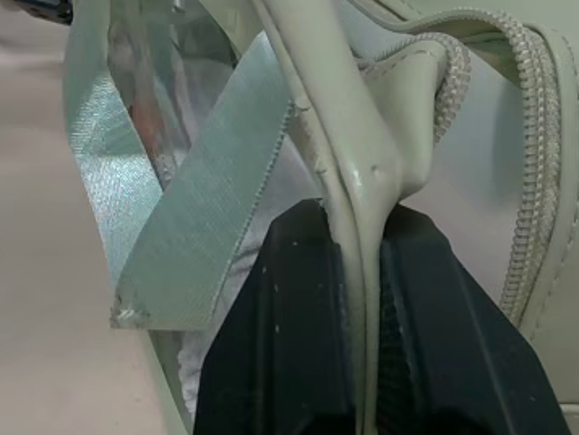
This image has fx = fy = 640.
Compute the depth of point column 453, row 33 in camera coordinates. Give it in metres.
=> 0.106 metres
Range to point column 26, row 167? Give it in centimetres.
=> 30.0 centimetres
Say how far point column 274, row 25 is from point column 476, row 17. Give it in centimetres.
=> 3.2 centimetres
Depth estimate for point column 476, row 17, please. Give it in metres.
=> 0.100 metres
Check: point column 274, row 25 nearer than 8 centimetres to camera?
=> No
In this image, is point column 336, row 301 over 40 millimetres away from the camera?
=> Yes
